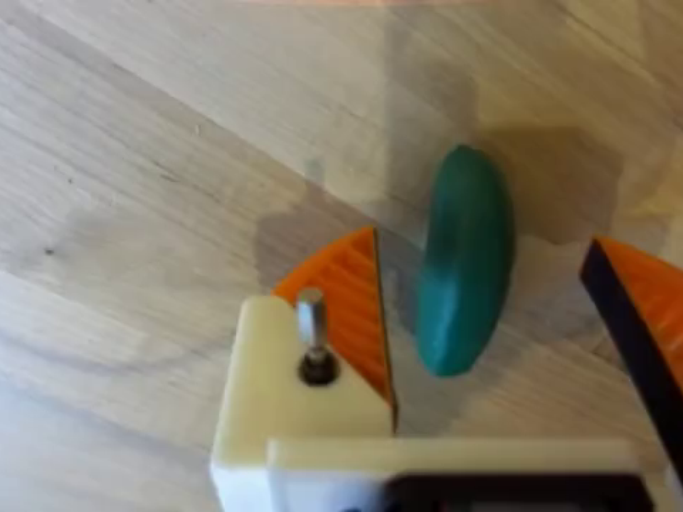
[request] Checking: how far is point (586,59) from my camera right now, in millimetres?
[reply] 181 mm.
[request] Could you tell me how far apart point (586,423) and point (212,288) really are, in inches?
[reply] 7.1 in.
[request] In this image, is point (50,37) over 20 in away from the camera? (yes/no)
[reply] No.
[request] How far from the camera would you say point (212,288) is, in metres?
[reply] 0.205 m.
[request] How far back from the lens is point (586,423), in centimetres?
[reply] 23.8 cm.
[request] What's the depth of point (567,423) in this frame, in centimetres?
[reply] 23.5 cm.
